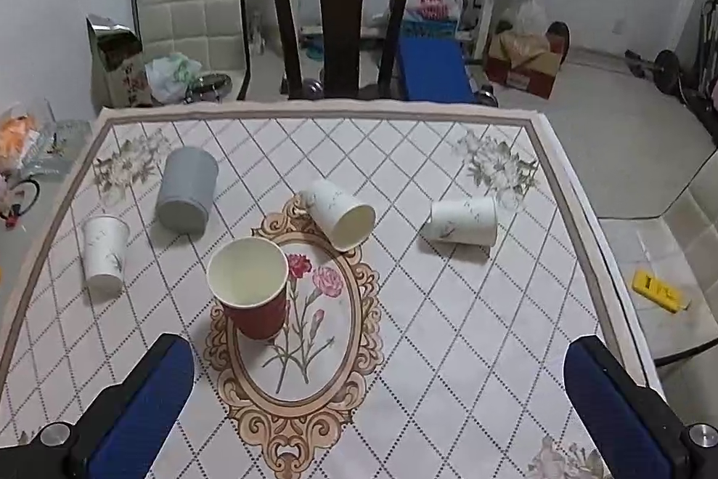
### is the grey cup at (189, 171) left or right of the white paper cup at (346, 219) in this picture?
left

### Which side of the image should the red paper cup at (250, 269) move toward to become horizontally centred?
right

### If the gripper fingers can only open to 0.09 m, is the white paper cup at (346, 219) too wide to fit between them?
Nope

